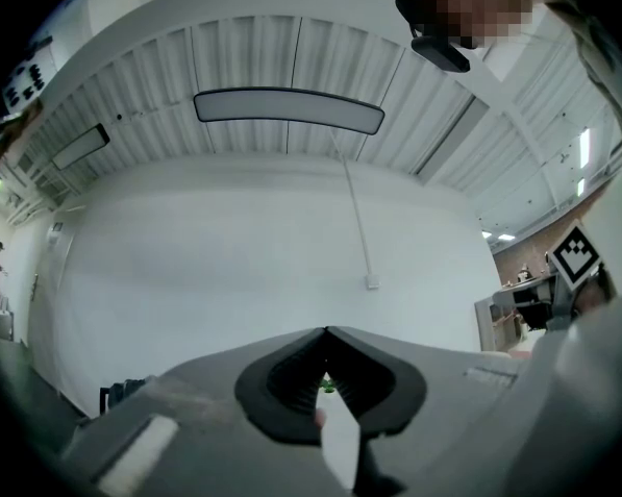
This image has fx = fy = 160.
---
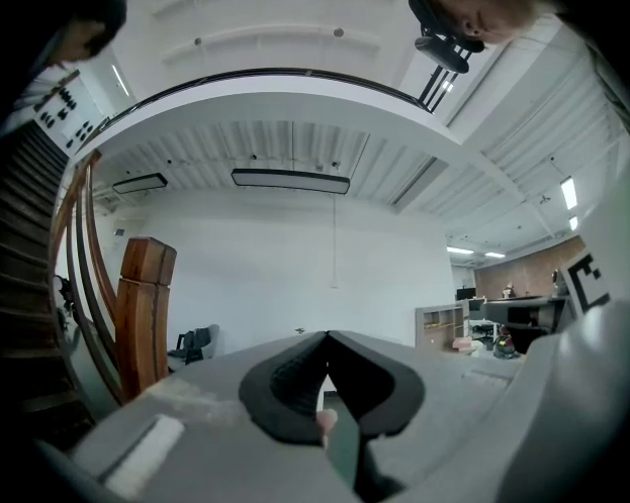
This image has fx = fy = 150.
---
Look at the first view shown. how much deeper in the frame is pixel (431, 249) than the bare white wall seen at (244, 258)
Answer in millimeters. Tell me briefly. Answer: Roughly 240 mm farther from the camera.
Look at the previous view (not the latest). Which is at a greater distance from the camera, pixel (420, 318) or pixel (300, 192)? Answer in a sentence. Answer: Pixel (300, 192) is the farther one.
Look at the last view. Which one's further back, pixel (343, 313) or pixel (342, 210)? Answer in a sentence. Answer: It would be pixel (342, 210).
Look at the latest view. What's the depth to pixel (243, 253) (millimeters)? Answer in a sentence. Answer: It's roughly 1730 mm from the lens.
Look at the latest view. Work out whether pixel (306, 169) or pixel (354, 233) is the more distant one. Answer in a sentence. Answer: It's pixel (354, 233).
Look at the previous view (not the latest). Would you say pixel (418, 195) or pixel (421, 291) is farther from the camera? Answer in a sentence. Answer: Pixel (418, 195) is the more distant one.
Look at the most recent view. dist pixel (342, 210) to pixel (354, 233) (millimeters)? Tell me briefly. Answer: Around 374 mm.
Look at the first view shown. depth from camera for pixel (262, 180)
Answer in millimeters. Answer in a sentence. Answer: I'd estimate 1184 mm.
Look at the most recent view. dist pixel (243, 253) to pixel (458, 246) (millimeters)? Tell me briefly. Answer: About 4805 mm, straight-line.
